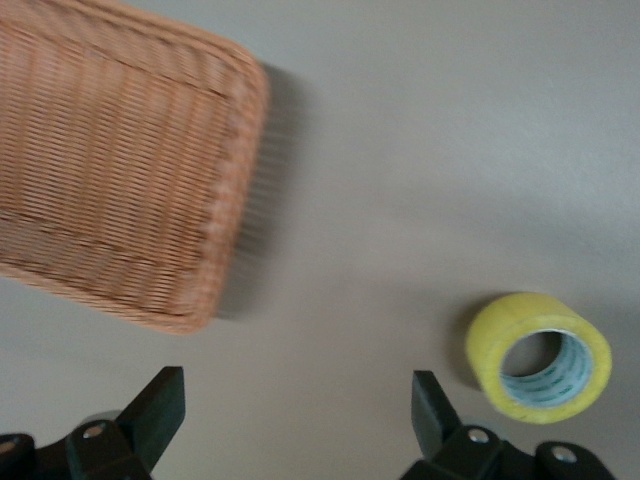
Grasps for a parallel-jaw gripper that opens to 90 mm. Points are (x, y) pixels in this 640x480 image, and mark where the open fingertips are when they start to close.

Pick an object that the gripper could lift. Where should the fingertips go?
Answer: [[472, 390], [509, 365]]

